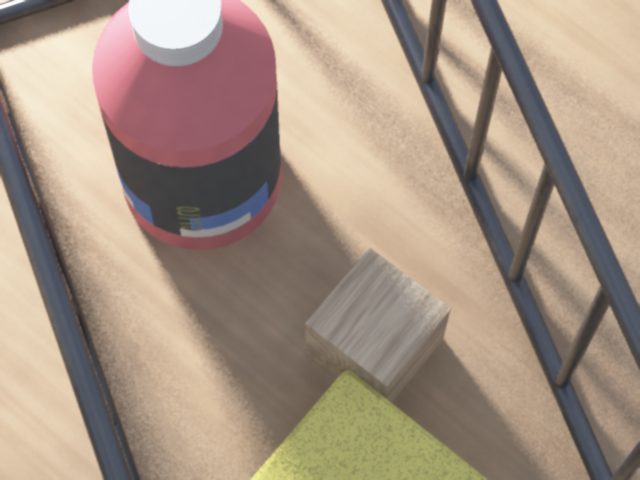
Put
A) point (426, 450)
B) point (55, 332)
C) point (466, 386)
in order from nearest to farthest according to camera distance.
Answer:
1. point (55, 332)
2. point (426, 450)
3. point (466, 386)

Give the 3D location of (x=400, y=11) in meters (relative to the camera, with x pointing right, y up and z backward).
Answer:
(0.033, 0.094, -0.711)

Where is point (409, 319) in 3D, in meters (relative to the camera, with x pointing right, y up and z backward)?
(0.033, -0.029, -0.635)

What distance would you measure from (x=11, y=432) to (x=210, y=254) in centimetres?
10.4

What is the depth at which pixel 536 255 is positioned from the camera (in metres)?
0.685

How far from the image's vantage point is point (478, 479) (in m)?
0.622

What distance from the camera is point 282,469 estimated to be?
0.623 metres

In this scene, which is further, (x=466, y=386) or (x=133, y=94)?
(x=466, y=386)

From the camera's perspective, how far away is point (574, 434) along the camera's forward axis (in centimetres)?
65.1

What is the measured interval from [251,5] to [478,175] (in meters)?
0.123

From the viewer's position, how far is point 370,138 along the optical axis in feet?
2.304

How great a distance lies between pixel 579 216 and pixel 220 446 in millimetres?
184

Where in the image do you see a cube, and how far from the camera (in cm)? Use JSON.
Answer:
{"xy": [377, 326], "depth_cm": 63.4}

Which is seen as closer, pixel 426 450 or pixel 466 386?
pixel 426 450

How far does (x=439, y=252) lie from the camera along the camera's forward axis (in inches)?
26.98

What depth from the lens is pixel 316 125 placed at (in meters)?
0.704

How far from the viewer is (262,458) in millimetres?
656

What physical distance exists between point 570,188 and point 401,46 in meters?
0.176
